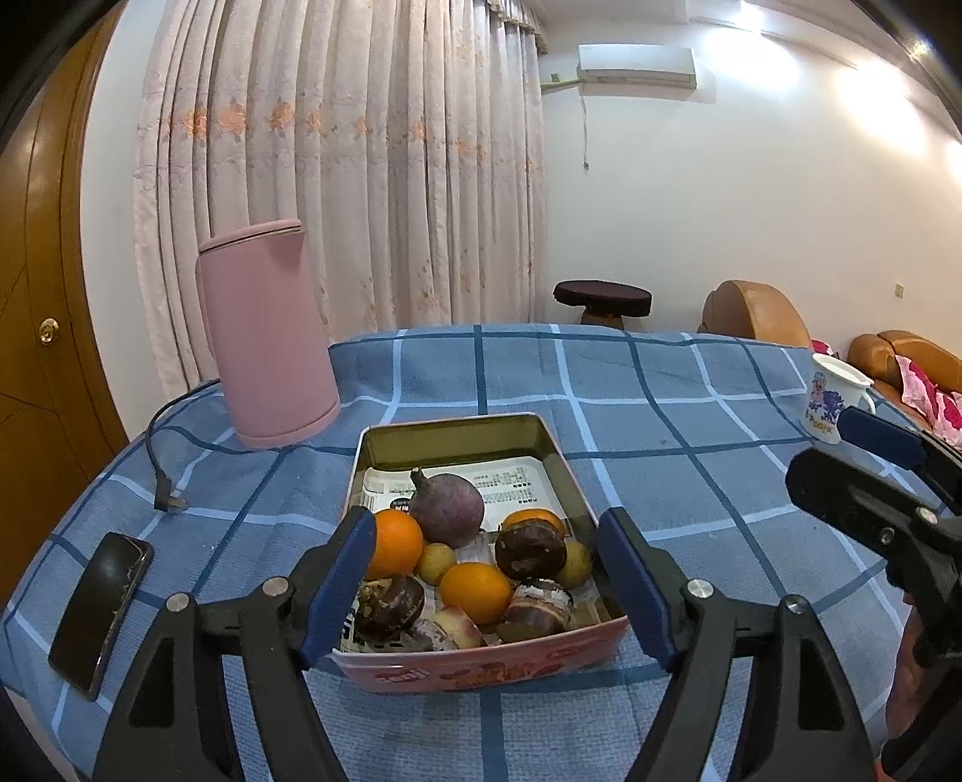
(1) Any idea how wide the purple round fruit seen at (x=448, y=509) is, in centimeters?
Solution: 4.8
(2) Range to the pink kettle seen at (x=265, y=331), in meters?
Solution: 0.305
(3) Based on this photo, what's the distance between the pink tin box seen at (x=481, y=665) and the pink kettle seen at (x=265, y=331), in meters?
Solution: 0.330
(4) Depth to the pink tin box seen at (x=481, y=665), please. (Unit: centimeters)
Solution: 13.7
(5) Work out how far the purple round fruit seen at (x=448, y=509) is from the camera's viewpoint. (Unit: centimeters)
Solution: 22.0
